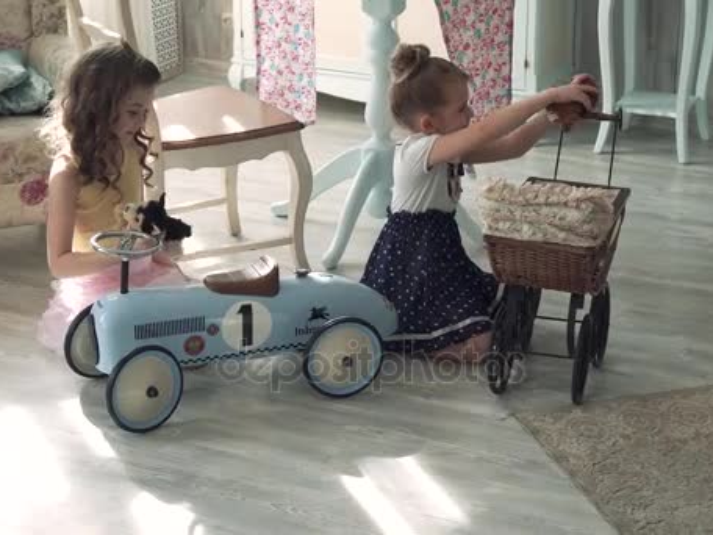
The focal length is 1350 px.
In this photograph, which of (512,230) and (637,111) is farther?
(637,111)

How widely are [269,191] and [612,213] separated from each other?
1.81 metres

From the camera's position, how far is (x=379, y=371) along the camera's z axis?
9.39 feet

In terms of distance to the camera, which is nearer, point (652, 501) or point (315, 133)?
point (652, 501)

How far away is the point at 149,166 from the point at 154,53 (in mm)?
2520

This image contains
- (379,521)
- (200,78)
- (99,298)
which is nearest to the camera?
(379,521)

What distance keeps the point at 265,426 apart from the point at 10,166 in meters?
1.17

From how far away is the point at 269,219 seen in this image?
394 cm

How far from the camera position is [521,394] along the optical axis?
9.19ft

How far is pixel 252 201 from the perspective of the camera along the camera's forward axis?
4101 mm

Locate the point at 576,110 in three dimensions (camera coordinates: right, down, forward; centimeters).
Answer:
(44, -31, 269)

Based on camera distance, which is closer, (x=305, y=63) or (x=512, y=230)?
(x=512, y=230)

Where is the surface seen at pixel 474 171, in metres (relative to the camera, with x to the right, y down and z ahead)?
(0.38, -0.31, 4.34)

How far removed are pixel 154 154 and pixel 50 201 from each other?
0.32m

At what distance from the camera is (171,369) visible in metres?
2.64

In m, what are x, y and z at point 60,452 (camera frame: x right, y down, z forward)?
(-0.56, 0.35, 2.56)

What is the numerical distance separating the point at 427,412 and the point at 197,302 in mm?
512

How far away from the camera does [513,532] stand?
228 centimetres

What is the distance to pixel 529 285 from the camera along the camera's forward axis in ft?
8.74

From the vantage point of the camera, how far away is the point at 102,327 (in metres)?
2.61

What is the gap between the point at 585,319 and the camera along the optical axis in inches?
105

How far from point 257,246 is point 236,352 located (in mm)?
756

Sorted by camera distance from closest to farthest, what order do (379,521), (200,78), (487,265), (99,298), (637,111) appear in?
(379,521) → (99,298) → (487,265) → (637,111) → (200,78)
